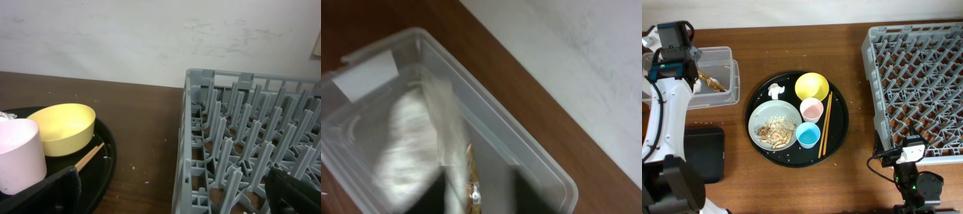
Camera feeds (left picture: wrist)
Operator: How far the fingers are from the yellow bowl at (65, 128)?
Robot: Around 369 mm to the yellow bowl at (65, 128).
